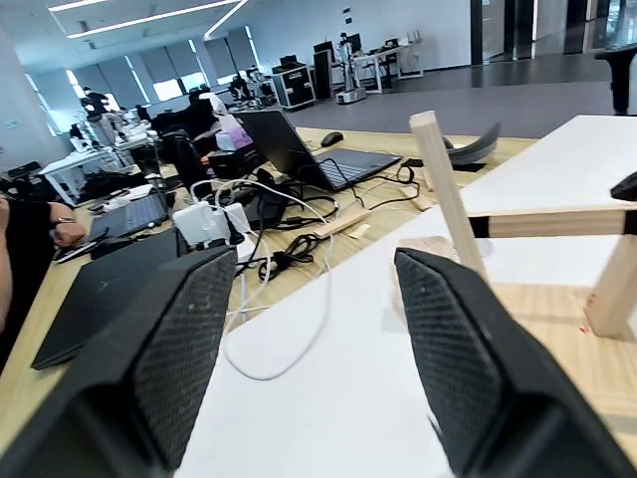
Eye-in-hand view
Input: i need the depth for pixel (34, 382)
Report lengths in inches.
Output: About 17.8in.
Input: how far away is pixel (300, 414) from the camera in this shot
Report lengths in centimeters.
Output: About 30.6cm.
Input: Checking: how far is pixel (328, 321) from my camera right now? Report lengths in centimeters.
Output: About 40.4cm.
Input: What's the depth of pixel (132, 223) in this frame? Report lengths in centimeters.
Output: About 94.6cm.
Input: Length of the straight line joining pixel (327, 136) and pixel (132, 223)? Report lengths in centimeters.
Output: About 77.8cm.
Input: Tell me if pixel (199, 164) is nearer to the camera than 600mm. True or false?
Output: False.
